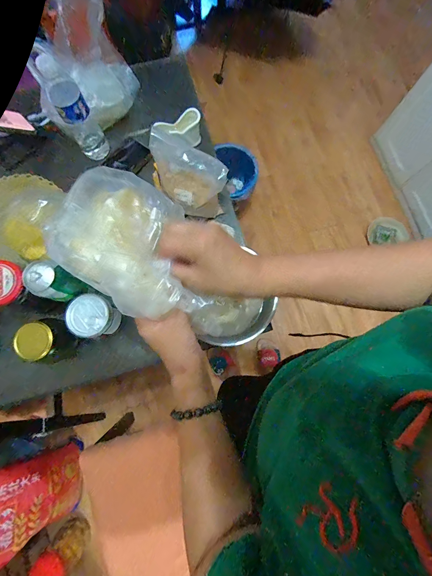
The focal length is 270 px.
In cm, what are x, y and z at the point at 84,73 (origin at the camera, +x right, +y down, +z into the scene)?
(-29.9, -49.0, 61.7)

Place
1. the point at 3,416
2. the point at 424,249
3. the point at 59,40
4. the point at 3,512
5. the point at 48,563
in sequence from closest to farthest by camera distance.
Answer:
the point at 424,249, the point at 59,40, the point at 3,416, the point at 3,512, the point at 48,563

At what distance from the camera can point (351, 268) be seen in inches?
12.09

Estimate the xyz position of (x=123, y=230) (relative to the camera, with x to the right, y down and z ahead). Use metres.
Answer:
(-0.099, -0.062, 0.292)

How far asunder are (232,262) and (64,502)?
128.5 cm

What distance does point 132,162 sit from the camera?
781 millimetres

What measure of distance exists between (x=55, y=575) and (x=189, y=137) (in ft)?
5.222

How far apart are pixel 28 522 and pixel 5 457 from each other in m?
0.229

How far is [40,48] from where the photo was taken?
22.22 inches

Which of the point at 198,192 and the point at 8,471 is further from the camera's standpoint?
the point at 8,471

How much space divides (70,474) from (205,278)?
1.243 metres

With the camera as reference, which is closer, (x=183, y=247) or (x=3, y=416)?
(x=183, y=247)

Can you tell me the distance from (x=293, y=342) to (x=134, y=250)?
115.5 cm

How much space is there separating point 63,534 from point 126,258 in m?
1.354

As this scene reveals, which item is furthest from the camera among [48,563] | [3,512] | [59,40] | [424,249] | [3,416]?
[48,563]

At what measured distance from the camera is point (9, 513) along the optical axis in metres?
0.894

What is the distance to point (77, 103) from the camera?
0.552 meters

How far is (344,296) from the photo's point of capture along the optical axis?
31.5 cm

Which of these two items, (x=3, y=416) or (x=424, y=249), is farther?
(x=3, y=416)

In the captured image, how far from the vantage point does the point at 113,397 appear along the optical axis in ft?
4.138

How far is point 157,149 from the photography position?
0.529 metres

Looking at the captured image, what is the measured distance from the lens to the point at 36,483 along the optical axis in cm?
98.4

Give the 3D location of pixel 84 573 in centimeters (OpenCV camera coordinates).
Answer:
(-54.4, 118.2, 111.9)
